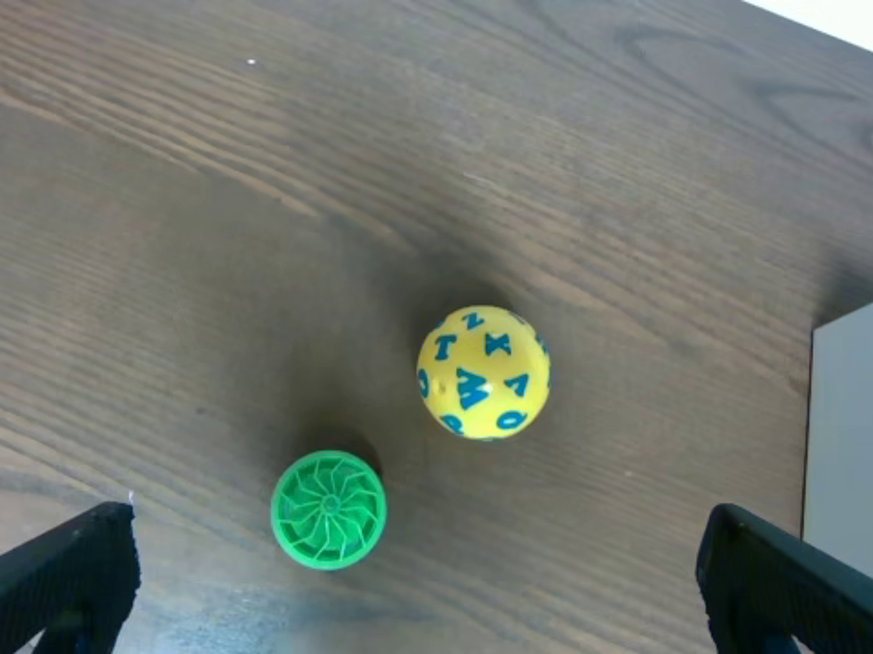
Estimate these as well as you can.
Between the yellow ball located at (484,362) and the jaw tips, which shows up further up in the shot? In the shot, the yellow ball located at (484,362) appears further up.
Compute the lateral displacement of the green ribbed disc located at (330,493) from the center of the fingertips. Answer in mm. About 36 millimetres to the left, I think.
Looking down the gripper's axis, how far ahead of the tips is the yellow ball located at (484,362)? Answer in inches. Estimated 6.2 inches.
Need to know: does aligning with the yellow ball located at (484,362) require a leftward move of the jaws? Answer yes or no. No.
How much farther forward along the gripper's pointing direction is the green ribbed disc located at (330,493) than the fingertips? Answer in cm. 13.4 centimetres ahead.
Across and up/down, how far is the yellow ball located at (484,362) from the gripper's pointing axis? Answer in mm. Shift 33 millimetres to the right and 56 millimetres down.
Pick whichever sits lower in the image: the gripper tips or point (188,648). In the image, point (188,648) appears lower than the gripper tips.
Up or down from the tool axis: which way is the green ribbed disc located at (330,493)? Go down.
